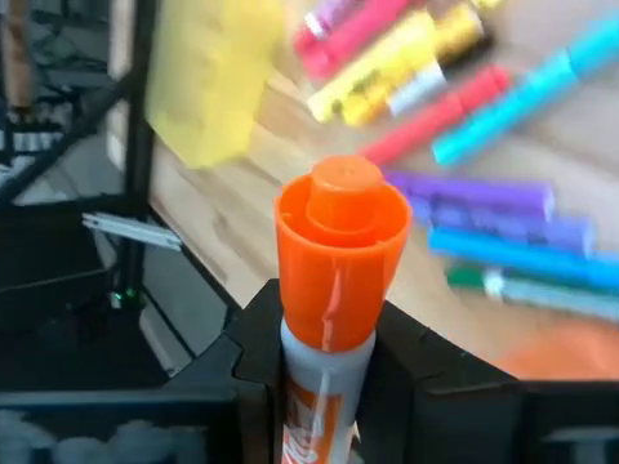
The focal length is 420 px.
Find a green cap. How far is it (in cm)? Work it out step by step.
Position in the image: (464, 276)
Opposite edges: (446, 275), (482, 278)
Size in pixels = sqrt((482 - 446)^2 + (278 - 275)^2) = 36 px
Real size ≈ 2.4 cm
Distance from the camera = focal length * real size / size in pixels = 420 * 2.4 / 36 = 28.0 cm
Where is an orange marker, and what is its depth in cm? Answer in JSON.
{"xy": [341, 212], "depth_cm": 5.4}
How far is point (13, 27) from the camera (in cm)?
130.3
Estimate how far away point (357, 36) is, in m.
0.328
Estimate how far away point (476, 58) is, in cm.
27.1
